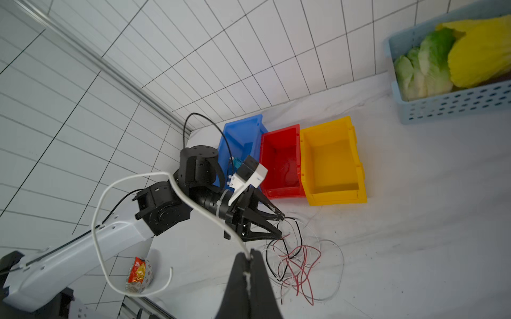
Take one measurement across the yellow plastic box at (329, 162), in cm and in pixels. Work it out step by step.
Real span ≈ 18.1 cm
Endpoints: (321, 124), (338, 203)
Apparent span = √((338 − 321)² + (203 − 124)²) = 81 px
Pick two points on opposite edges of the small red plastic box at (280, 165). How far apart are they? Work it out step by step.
Real span ≈ 18.3 cm
Endpoints: (278, 130), (283, 197)
Apparent span = √((283 − 278)² + (197 − 130)²) = 67 px
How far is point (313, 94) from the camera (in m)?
0.605
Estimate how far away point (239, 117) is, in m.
0.807
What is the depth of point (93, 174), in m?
0.668
